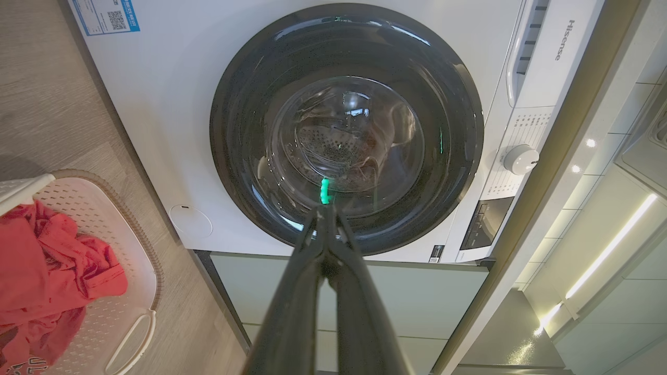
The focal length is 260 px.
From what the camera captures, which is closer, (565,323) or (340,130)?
(340,130)

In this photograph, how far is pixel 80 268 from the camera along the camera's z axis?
1.223ft

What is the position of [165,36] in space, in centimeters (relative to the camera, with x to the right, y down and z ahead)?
(-26.8, -23.1, 40.1)

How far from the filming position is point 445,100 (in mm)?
384

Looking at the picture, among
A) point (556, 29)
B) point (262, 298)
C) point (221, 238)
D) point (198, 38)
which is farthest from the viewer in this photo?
point (262, 298)

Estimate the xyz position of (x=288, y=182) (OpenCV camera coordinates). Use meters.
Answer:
(-0.091, 0.006, 0.530)

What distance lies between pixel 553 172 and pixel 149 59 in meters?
0.740

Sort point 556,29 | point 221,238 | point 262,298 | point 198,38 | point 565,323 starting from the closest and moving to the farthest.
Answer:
point 556,29, point 198,38, point 221,238, point 262,298, point 565,323

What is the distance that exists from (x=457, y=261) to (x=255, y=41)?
25.02 inches

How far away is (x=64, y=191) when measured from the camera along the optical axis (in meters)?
0.345

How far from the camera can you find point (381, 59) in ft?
1.224

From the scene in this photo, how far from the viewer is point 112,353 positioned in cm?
37.4

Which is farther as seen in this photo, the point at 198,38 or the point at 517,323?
the point at 517,323

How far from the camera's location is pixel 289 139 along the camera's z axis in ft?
1.619

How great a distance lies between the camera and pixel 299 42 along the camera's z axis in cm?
36.3

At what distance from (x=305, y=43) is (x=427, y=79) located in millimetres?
183

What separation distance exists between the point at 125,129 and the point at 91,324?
0.375m

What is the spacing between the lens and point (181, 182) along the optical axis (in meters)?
0.570

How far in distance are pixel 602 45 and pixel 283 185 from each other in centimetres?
55.6

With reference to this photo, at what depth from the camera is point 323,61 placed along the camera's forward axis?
0.391 meters

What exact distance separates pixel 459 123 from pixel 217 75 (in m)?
0.402

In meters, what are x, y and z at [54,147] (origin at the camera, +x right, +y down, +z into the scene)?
(-0.463, -0.054, 0.404)

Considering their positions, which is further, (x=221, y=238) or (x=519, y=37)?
(x=221, y=238)
